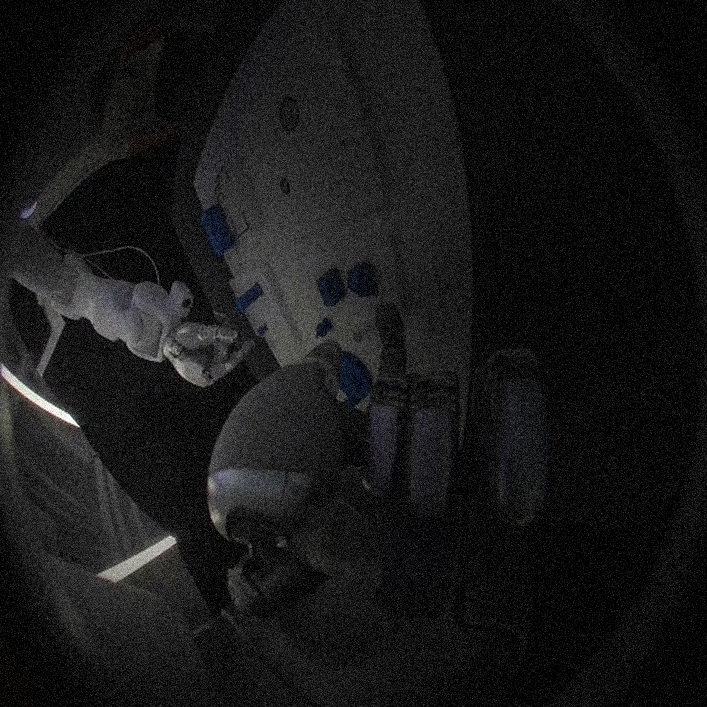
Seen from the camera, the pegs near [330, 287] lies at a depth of 16.5 cm.
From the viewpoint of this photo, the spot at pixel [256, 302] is 28.7 cm away.
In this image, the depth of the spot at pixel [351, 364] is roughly 23.2 cm.
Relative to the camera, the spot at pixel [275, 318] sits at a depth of 27.8 cm.
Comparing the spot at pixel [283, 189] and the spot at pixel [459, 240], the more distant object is the spot at pixel [283, 189].
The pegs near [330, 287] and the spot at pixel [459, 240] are 10.4 cm apart.
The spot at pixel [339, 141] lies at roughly 10.2 cm from the camera.
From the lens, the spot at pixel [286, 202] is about 15.4 cm away.
